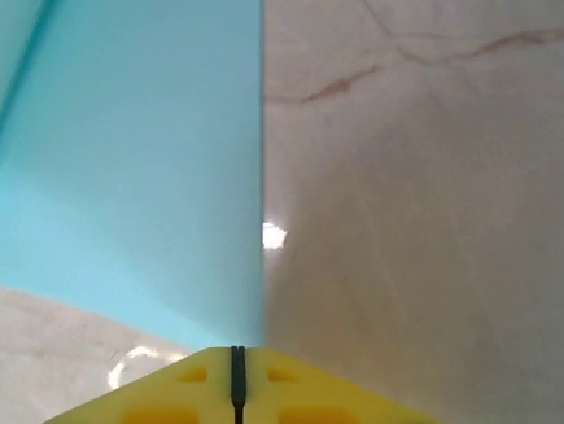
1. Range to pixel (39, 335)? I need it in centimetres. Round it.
I'd say 13 centimetres.
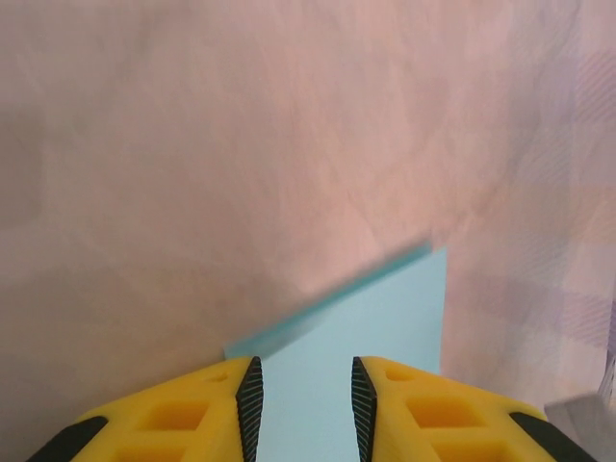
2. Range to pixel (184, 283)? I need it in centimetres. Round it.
I'd say 8 centimetres.
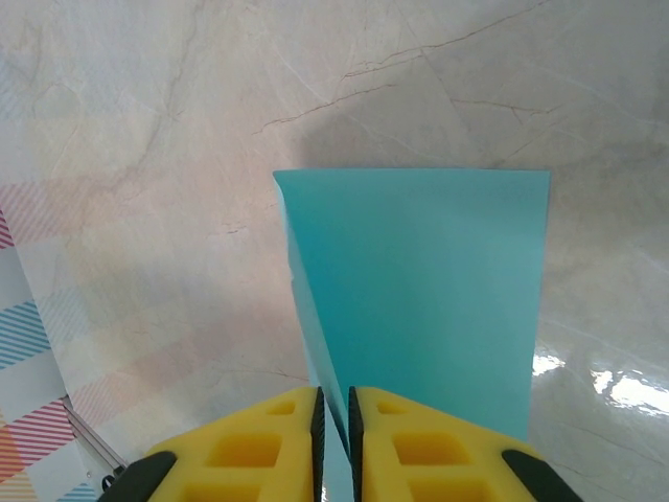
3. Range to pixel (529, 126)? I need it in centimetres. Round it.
I'd say 11 centimetres.
